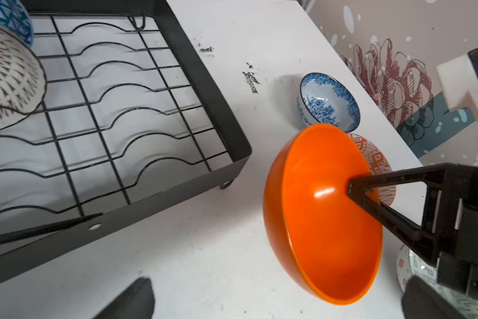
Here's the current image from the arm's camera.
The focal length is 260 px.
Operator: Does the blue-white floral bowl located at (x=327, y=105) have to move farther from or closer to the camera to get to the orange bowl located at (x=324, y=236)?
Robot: closer
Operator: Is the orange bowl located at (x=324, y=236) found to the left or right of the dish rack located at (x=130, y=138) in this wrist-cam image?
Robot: right
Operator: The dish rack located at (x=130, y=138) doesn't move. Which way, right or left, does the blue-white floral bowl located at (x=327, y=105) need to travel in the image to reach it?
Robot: left
